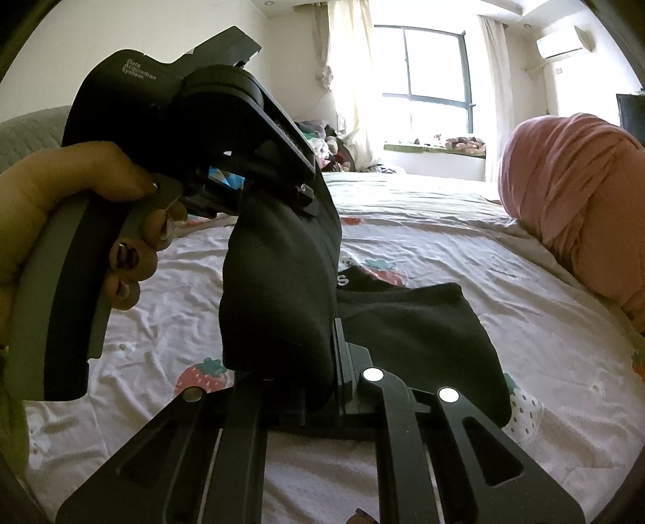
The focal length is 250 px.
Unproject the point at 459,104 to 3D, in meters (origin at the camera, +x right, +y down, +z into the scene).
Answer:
(1.915, -2.200, 2.470)

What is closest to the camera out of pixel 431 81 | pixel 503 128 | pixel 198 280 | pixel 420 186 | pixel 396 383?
pixel 396 383

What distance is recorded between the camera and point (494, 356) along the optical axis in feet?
0.544

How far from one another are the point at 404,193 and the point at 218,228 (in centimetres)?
76.1

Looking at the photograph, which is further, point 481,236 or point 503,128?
point 503,128

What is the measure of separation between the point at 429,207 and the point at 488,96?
258.4 cm

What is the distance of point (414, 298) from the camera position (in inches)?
11.76

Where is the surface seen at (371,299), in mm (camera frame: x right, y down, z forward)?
(67, 46, 321)

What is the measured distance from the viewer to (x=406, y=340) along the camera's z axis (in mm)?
227

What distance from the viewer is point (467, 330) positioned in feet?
0.684

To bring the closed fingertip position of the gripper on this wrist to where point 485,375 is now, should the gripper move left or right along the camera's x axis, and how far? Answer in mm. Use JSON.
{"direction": "right", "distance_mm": 133}

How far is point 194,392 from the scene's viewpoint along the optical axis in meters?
0.065

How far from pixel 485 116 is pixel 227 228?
3.137 meters

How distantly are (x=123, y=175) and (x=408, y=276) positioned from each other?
384 mm

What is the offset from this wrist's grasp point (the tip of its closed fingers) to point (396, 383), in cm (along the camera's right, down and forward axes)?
(2.4, 0.3, -5.8)

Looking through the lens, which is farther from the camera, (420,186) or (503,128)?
(503,128)

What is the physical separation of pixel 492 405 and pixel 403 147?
9.352 feet

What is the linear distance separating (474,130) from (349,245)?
3446 millimetres

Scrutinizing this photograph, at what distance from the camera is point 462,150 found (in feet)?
7.444

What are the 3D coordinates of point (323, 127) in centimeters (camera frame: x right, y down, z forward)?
(2.3, -128.0, 207.0)

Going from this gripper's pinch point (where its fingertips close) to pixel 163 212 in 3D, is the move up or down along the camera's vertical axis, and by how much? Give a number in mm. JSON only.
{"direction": "up", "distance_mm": 58}

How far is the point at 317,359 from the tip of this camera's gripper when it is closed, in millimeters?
49

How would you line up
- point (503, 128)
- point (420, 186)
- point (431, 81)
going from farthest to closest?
point (431, 81) > point (503, 128) > point (420, 186)

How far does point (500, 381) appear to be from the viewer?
0.141 meters

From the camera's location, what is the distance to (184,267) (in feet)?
1.454

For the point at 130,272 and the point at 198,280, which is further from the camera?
the point at 198,280

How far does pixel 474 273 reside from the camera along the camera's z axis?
1.192 feet
